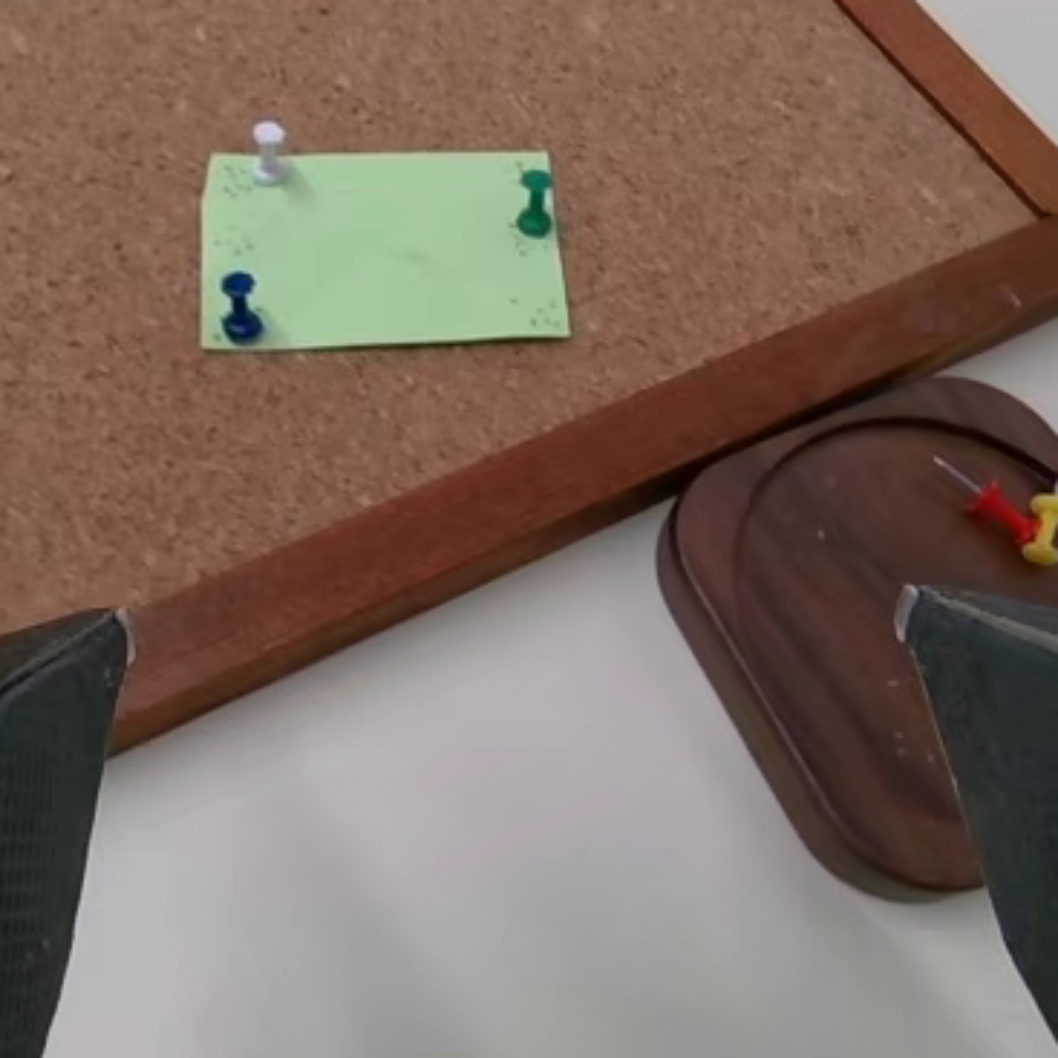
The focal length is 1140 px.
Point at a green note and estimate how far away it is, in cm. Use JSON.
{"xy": [381, 246], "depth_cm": 23.6}
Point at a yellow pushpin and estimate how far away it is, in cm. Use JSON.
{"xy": [1042, 531], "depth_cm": 21.5}
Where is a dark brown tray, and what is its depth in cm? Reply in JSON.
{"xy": [860, 690], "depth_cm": 20.1}
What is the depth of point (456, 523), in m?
0.207
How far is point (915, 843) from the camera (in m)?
0.188
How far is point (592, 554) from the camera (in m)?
0.222
